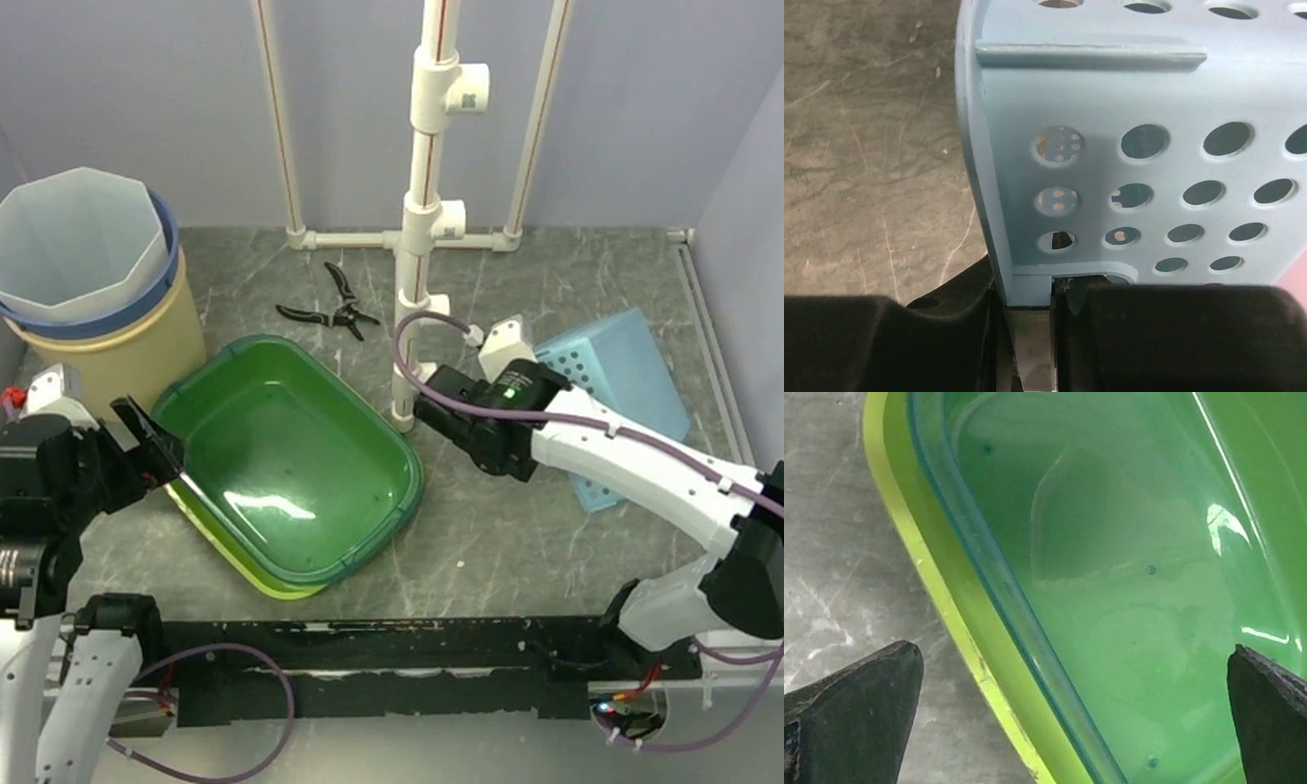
Who is nearer to the camera, the yellow-green tub at (925, 580) or the spot at pixel (1260, 498)?
Answer:
The yellow-green tub at (925, 580).
Depth reading at the green tub at (1155, 535), in mm? Don't use digits.
Answer:
Three hundred eighty-nine millimetres.
Please tell me the depth of the spot at pixel (888, 426) as seen from the camera. (in mm) Don't use digits.
Answer:
Two hundred forty-eight millimetres.
